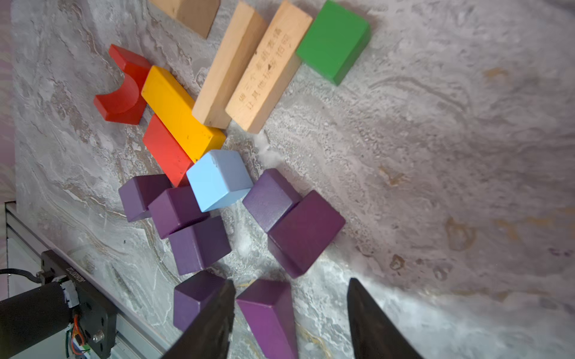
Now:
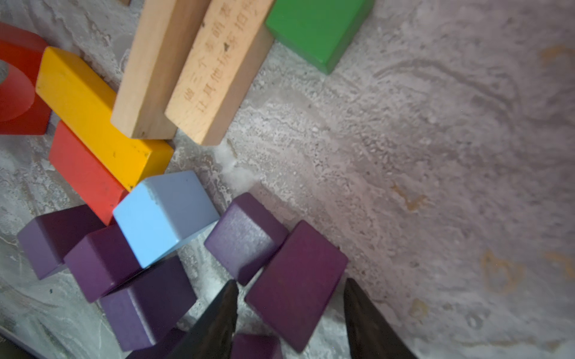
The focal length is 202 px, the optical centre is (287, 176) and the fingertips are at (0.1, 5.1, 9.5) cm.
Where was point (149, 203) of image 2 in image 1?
[212, 166]
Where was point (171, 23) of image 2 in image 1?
[237, 51]
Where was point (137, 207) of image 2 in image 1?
[203, 168]
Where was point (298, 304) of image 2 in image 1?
[305, 243]
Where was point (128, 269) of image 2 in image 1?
[191, 215]
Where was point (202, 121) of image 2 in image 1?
[249, 115]
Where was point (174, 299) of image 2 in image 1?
[216, 245]
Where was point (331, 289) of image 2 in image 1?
[329, 237]
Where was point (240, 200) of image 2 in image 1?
[270, 172]
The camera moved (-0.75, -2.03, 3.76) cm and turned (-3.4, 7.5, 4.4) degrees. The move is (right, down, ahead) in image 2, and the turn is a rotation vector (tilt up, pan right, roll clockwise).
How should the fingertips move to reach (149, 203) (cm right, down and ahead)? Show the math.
Same point in image 1: (212, 166)
Lens distortion: small
Corrected for the turn = (212, 166) rotated by (3.4, -7.5, -4.4) degrees = (179, 160)
Disparity in y = 160 − 203 = -43 px
Pixels from centre = 160 − 176 = -16 px
Depth = (focal length × move down − pixels from centre × move ahead) / disparity = (202 × (-2.03) − (-16) × 3.76) / (-43) = (-410.06 − (-60.16)) / (-43) = -349.9 / (-43) = 8.1 cm
Right of the camera = (x − centre x) × depth / focal length = (149 − 287) × 8.1 / 202 = -5.5 cm
Down from the camera = (y − centre y) × depth / focal length = (203 − 176) × 8.1 / 202 = 1.1 cm
From the fingertips = (right, down, depth) − fingertips = (-5.5, 1.1, 8.1) − (0.1, 5.1, 9.5) = (-5.6, -4.0, -1.4) cm
Between the fingers? no
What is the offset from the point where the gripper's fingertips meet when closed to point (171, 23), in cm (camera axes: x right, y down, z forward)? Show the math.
Same point in image 1: (237, 51)
Lens distortion: small
Corrected for the turn = (237, 51) rotated by (3.4, -7.5, -4.4) degrees = (194, 33)
Disparity in x = 194 − 171 = 23 px
Pixels from centre = 194 − 287 = -93 px
Depth = (focal length × move right − pixels from centre × move ahead) / disparity = (202 × (-0.75) − (-93) × 3.76) / 23 = (-151.5 − (-349.68)) / 23 = 198.18 / 23 = 8.6 cm
Right of the camera ≈ -5.0 cm
Down from the camera ≈ -6.1 cm
From the fingertips = (right, down, depth) − fingertips = (-5.0, -6.1, 8.6) − (0.1, 5.1, 9.5) = (-5.1, -11.2, -0.9) cm
Between the fingers? no
